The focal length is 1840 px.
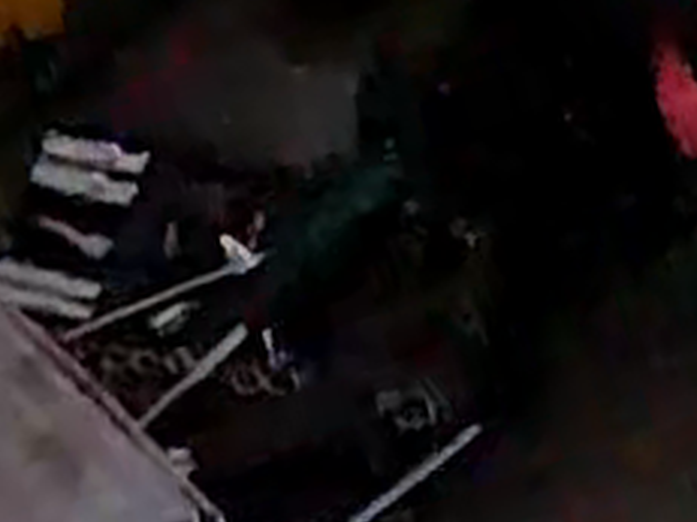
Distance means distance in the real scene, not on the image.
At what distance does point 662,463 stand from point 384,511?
121 mm

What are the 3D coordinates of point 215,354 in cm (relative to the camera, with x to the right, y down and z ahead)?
(-5.9, 4.2, 83.2)

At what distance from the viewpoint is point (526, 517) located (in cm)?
78.0

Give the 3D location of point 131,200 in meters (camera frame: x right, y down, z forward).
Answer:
(-0.103, -0.029, 0.886)

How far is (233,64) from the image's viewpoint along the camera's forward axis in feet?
3.043

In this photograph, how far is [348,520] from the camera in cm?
78.4

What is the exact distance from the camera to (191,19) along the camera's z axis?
928 millimetres

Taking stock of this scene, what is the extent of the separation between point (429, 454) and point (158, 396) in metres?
0.122

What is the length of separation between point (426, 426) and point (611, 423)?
0.081 meters

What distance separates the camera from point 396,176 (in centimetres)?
90.4

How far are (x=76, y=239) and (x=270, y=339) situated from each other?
0.101m

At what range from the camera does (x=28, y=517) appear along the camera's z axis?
746mm

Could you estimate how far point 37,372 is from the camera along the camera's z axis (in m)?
0.798

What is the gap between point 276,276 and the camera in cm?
86.9

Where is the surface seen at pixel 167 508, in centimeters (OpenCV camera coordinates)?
(-7.3, 10.1, 75.1)

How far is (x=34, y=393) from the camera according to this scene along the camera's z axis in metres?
0.789

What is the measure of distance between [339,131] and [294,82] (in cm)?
3.5
